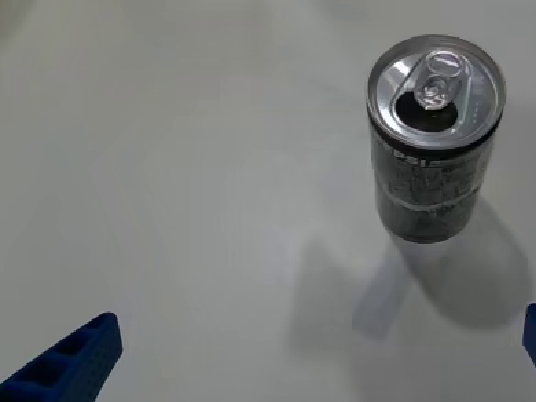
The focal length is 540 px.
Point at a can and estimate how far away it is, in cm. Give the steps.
Position in the image: (434, 138)
Opposite edges: (371, 139), (492, 139)
Span in the image = 492 - 371 = 121 px
Physical span ≈ 4.6 cm
Distance = focal length * physical span / span in the image = 540 * 4.6 / 121 = 20.5 cm
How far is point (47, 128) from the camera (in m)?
0.35
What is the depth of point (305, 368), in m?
0.26
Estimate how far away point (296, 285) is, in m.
0.28
